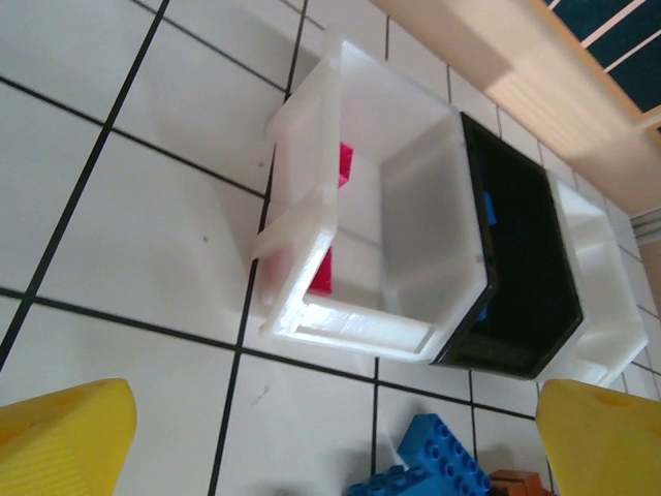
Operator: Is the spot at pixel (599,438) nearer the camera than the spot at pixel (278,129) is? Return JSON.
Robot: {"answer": true}
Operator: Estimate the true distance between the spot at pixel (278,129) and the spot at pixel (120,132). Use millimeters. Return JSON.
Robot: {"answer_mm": 107}
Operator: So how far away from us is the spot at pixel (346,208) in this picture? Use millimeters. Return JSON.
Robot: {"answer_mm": 308}
